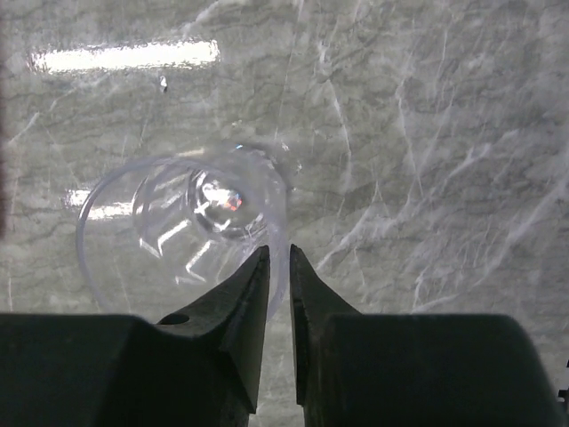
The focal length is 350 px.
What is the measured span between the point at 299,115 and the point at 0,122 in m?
0.186

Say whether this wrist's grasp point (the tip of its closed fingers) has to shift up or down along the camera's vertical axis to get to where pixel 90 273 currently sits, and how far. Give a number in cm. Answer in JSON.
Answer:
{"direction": "down", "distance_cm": 2.6}

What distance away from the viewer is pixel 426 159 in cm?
20.1

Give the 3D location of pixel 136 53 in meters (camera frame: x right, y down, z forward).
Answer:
(-0.087, -0.089, 0.195)

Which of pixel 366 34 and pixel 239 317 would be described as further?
pixel 366 34

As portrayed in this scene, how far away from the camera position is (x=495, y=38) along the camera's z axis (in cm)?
17.7

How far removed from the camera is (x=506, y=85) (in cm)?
18.4

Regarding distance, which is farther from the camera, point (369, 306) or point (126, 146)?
point (369, 306)

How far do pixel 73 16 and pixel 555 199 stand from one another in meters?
0.293

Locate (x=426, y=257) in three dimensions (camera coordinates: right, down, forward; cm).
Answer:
(8.6, 2.9, 22.1)

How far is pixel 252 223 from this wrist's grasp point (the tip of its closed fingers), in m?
0.077

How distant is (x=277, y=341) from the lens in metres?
0.253

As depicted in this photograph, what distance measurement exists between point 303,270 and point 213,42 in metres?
0.143

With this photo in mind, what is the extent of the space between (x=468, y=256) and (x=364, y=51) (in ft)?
0.456

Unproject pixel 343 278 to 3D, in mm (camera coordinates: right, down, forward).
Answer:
(35, 44, 231)

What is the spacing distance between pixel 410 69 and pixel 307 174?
0.080m

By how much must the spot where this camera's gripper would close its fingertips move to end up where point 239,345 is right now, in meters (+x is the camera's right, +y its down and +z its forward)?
(-0.006, 0.010, -0.074)

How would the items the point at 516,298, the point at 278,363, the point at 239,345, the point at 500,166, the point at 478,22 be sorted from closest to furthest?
the point at 239,345 → the point at 478,22 → the point at 500,166 → the point at 516,298 → the point at 278,363

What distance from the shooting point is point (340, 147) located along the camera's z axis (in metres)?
0.202

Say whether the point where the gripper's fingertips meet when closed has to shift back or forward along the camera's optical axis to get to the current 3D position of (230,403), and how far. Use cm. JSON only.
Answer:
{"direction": "back", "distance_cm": 7.9}

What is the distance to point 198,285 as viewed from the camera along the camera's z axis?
24.2 cm

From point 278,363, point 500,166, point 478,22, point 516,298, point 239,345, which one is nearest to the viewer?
point 239,345

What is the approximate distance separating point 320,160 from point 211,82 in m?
0.076

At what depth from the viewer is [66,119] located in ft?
0.692

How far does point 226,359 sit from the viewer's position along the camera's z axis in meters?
0.062

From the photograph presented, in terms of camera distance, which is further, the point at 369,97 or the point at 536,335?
the point at 536,335

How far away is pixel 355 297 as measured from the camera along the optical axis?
0.236 metres
